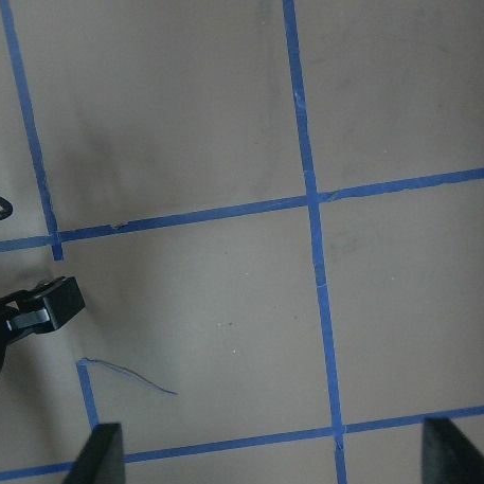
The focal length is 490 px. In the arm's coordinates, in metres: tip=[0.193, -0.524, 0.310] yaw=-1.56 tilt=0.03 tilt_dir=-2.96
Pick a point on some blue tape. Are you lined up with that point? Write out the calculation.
Blue tape: at (46, 191)
Where the gripper would land: (246, 273)
Gap right in the image ≈ -0.184 m
Gap up in the image ≈ 0.083 m
Image right, in the arm's axes = (cos(yaw), sin(yaw)) = (cos(-1.56), sin(-1.56)) = (0.011, -1.000)
Image up, in the arm's axes = (-sin(yaw), cos(yaw)) = (1.000, 0.011)
Move = gap right * image right + gap up * image up = -0.184 * (0.011, -1.000) + 0.083 * (1.000, 0.011) = (0.081, 0.185) m
New position = tip + move = (0.193, -0.524) + (0.081, 0.185) = (0.274, -0.339) m
Length of the move = sqrt(0.081^2 + 0.185^2) = 0.202 m
Lined up (within 0.02 m)? 0.202 >= 0.02, so no
